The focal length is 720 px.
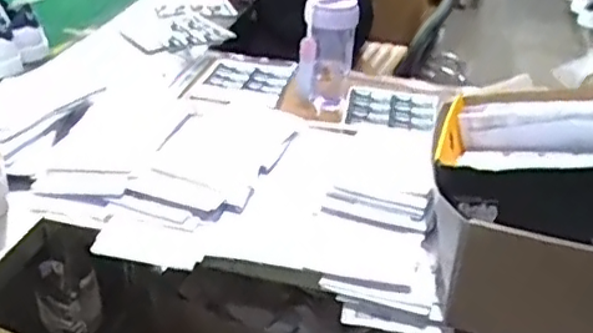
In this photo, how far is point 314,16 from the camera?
1.080 metres

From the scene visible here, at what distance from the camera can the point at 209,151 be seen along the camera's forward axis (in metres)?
0.975

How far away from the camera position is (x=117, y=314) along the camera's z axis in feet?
3.435

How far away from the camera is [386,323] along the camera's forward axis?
78.0 centimetres

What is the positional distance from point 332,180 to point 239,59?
0.450m

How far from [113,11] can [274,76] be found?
0.477 metres

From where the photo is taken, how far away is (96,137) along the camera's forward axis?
102.1cm

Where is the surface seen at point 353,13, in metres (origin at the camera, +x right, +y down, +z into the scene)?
(0.086, -0.234, 1.103)

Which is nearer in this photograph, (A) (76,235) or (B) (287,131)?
(A) (76,235)

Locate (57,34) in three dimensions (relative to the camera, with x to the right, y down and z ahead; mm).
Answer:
(-483, -267, 1454)

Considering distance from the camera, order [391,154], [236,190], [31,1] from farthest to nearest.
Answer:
[31,1] > [391,154] > [236,190]

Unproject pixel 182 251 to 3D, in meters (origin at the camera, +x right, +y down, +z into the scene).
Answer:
(-0.132, 0.098, 0.838)

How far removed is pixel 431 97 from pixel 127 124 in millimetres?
481

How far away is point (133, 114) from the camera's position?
1.089 metres

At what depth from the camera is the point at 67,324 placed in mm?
959

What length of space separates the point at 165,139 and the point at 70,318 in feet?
0.894

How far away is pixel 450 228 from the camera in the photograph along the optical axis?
2.367 ft

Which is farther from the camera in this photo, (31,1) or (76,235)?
(31,1)

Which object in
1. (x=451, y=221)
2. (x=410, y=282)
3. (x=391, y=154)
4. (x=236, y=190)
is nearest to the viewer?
(x=451, y=221)

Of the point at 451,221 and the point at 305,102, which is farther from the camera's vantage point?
the point at 305,102

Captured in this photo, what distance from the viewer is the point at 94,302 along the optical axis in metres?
1.003

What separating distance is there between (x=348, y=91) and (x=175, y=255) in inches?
18.25

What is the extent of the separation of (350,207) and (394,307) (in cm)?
15.0
